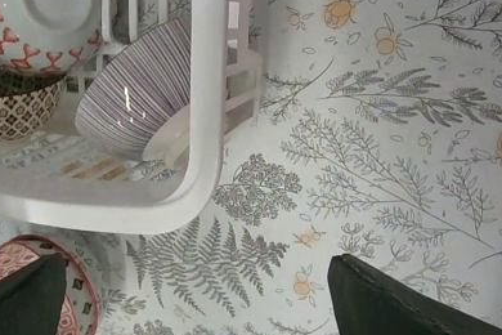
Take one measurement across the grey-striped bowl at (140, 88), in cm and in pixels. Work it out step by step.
Physical size ≈ 4.5 cm
Opposite edges: (112, 61), (175, 112)
Size in the image = sqrt((175 - 112)^2 + (112 - 61)^2) = 81 px
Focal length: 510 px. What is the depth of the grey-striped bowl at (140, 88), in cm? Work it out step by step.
Distance = focal length * physical size / size in the image = 510 * 4.5 / 81 = 28.3 cm
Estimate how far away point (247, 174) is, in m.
0.402
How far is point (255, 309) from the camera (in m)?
0.435
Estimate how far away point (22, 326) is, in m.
0.112
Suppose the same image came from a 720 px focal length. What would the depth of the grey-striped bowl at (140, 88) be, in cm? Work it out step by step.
Distance = focal length * physical size / size in the image = 720 * 4.5 / 81 = 40.0 cm
